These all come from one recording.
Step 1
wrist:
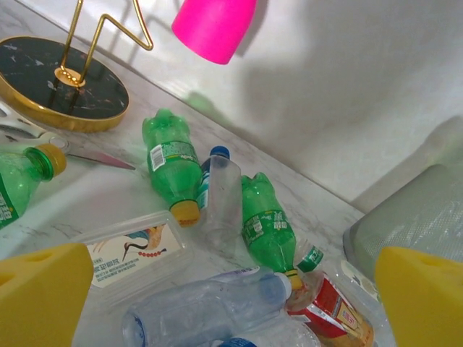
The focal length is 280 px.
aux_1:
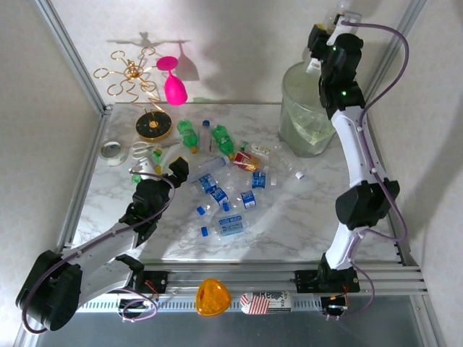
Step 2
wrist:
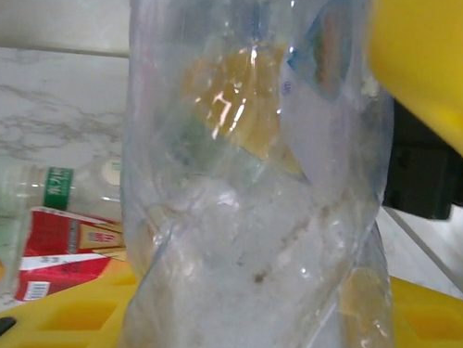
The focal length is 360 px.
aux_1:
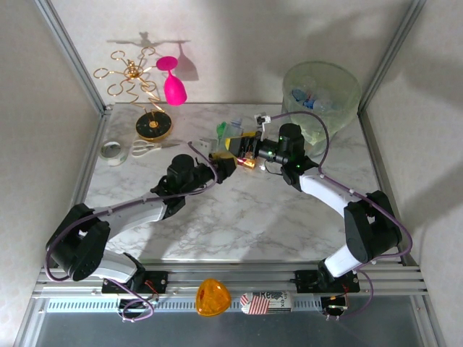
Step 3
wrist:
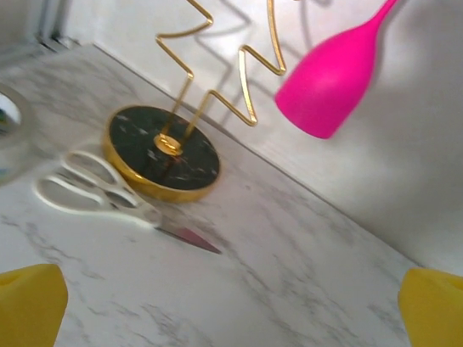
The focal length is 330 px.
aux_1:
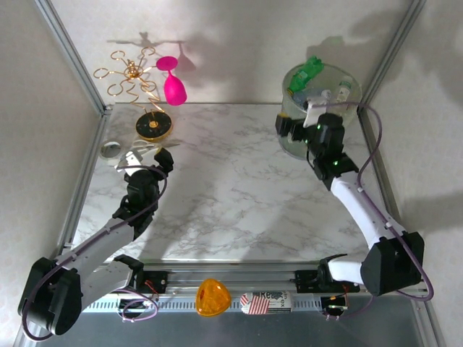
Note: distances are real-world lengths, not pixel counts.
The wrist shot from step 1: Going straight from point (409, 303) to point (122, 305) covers 22.8 cm.
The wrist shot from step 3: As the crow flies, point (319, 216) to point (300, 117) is 23.1 cm.
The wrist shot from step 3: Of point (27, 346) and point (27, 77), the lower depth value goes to point (27, 346).
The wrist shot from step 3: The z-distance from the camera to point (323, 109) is 33.8 cm.
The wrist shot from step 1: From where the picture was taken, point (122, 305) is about 23.9 cm away.
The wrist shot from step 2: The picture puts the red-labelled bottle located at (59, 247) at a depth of 25.1 cm.
